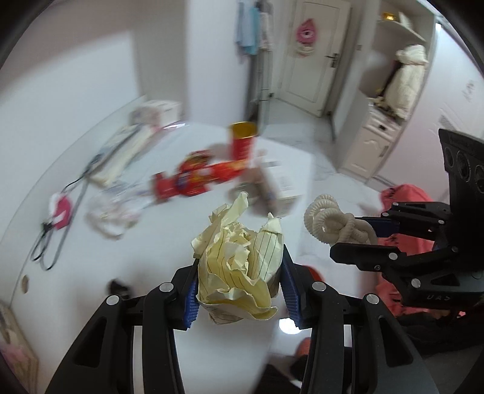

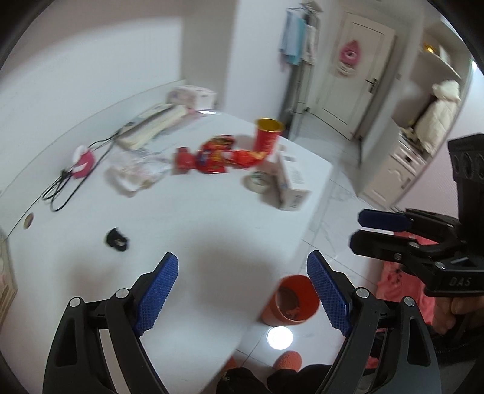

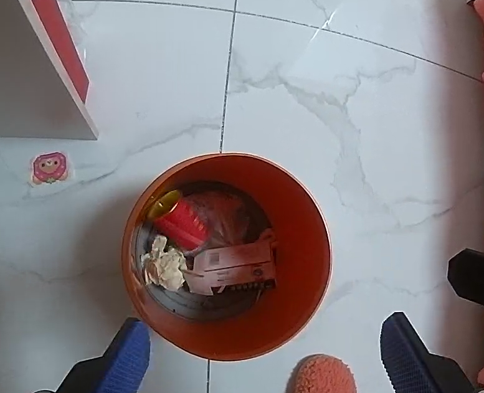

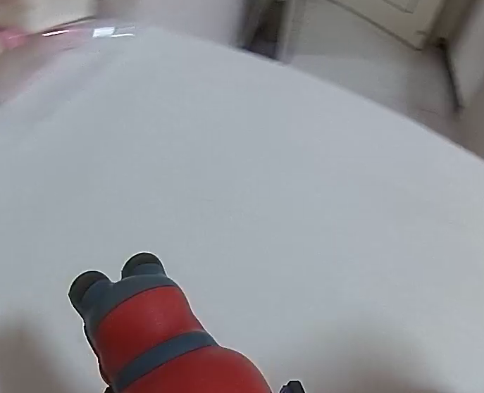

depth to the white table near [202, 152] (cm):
29.6
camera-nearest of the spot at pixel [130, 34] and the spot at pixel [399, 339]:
spot at pixel [399, 339]
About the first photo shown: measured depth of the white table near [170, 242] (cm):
30.8
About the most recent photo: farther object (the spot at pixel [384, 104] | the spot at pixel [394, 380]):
spot at pixel [384, 104]
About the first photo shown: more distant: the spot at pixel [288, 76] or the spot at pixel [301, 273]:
spot at pixel [288, 76]
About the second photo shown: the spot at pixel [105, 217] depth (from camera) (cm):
29.0
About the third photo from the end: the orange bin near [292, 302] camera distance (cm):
89.4
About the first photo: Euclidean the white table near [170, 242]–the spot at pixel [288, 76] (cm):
301.3
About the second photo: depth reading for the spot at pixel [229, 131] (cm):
50.7
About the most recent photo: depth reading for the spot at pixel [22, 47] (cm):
31.3
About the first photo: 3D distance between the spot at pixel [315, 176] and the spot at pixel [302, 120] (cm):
114.8
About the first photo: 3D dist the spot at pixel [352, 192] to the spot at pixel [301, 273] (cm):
173.1
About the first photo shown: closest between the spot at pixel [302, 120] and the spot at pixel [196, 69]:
spot at pixel [196, 69]
